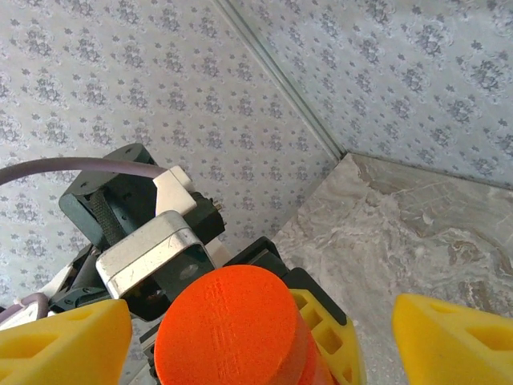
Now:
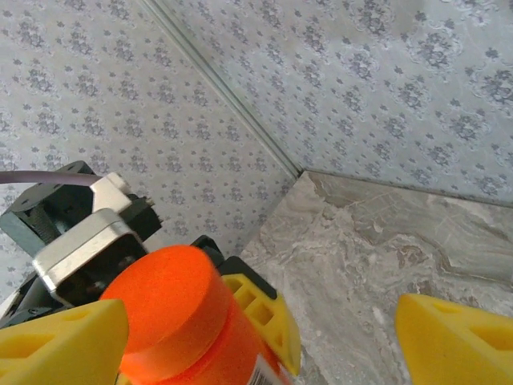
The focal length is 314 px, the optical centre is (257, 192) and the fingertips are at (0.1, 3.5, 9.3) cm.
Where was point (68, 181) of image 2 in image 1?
[129, 171]
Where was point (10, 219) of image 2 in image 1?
[69, 200]
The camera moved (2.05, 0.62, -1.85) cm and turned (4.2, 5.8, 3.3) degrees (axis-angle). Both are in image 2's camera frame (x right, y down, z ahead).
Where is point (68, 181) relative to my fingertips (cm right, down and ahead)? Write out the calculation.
Match in image 1: (129, 171)
Lens distortion: too large to triangulate
Estimated depth ~ 18.6 cm
Right of the camera = (x - centre x) * depth / focal length = (68 - 257) * 18.6 / 314 = -11.2 cm
Down from the camera = (y - centre y) * depth / focal length = (181 - 192) * 18.6 / 314 = -0.7 cm
Offset = (right, down, depth) - fingertips = (-11.2, -0.7, 18.6) - (0.1, 3.5, 9.3) = (-11.3, -4.2, 9.3) cm
Is that point where the fingertips would close? no
